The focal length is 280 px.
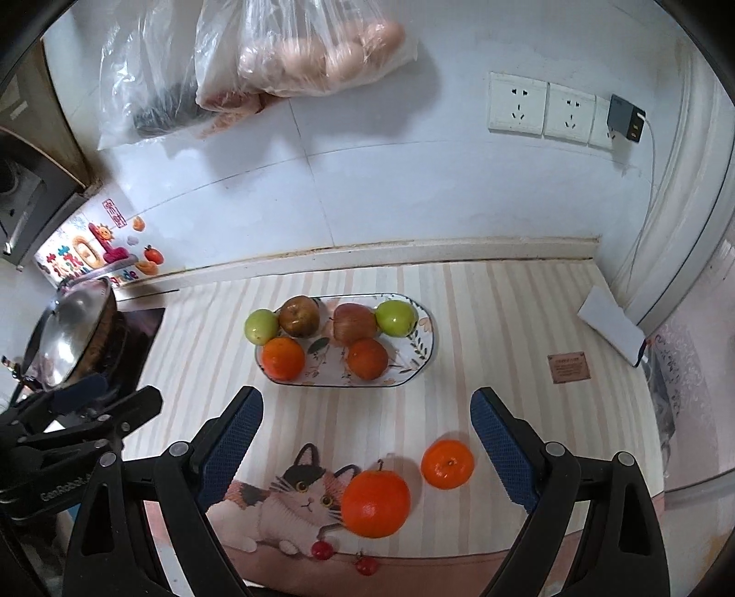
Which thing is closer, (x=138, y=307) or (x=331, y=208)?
(x=331, y=208)

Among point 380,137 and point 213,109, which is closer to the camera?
point 213,109

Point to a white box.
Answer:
[610,326]

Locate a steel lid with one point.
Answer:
(73,331)

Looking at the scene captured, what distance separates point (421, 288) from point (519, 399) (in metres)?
0.25

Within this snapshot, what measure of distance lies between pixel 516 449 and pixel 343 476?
0.32m

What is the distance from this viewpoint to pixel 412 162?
1.220 feet

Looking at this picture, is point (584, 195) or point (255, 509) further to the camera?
point (584, 195)

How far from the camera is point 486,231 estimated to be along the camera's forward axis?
467mm

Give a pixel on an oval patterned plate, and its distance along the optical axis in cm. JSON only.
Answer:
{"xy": [425, 348], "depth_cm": 39.4}

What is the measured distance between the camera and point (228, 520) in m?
0.29

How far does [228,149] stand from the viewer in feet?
1.15

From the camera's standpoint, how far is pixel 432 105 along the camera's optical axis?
294mm

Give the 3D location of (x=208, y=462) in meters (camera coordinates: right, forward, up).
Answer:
(-0.047, 0.066, -0.045)

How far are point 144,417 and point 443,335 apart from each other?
39.6cm

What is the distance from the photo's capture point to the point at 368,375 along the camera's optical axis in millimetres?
368

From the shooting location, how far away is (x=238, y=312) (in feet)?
1.73

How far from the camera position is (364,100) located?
296mm

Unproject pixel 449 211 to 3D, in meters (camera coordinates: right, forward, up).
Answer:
(0.141, 0.440, 0.169)

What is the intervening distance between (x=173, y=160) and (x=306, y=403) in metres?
0.46
